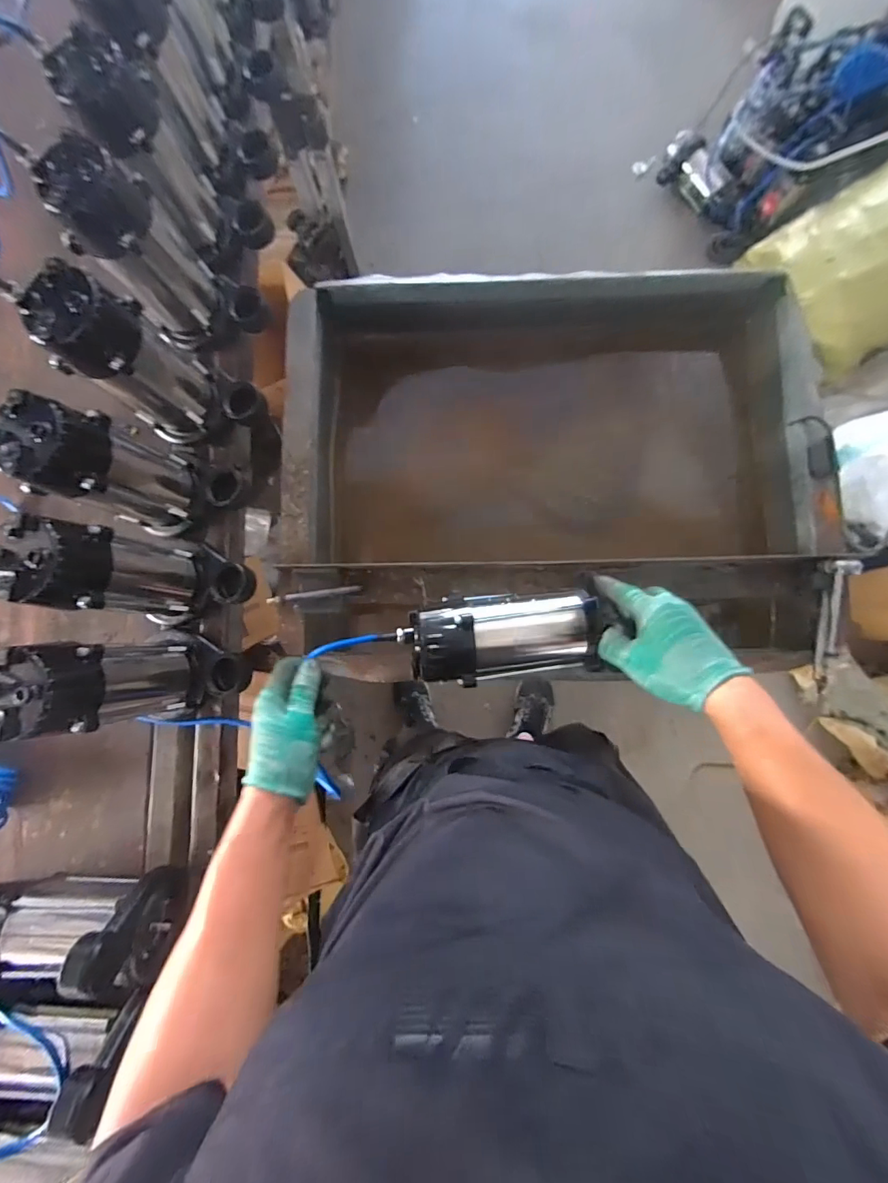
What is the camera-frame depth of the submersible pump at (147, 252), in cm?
58.6
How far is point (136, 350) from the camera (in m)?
0.518
